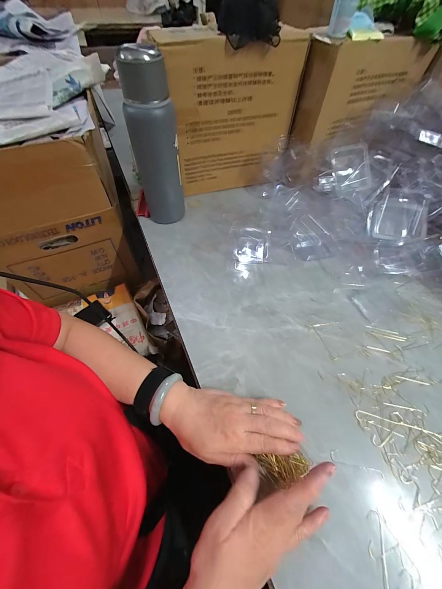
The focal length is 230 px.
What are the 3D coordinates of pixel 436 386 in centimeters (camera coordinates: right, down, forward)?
(32.5, 13.9, 35.2)

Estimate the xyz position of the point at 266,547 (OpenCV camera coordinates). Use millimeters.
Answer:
(41, 228, 210)

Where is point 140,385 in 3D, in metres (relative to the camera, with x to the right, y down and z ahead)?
(-0.106, 0.120, 0.306)

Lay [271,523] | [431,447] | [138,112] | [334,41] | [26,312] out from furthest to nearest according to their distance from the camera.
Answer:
[334,41] > [138,112] > [431,447] > [26,312] > [271,523]

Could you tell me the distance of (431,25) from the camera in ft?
1.45

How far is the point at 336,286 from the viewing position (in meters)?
0.46

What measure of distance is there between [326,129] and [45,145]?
0.57 metres

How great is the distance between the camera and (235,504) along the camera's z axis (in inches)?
8.76

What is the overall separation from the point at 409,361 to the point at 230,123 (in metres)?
0.56

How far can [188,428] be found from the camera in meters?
0.28

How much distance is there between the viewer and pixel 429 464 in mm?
297

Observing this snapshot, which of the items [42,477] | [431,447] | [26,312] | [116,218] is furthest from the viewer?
[116,218]

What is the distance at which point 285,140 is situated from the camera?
1.754ft

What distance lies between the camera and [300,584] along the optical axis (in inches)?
9.35

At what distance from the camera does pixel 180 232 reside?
1.741 feet

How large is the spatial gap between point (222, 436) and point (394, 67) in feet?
2.53

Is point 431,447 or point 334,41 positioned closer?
point 431,447

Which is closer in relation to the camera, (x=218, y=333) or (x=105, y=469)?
(x=105, y=469)

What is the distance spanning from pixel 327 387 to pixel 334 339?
0.08 m

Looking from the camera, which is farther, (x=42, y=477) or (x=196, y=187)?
(x=196, y=187)

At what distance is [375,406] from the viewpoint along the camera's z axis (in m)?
0.33

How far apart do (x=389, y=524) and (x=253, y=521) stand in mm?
178

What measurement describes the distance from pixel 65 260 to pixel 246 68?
2.009 ft
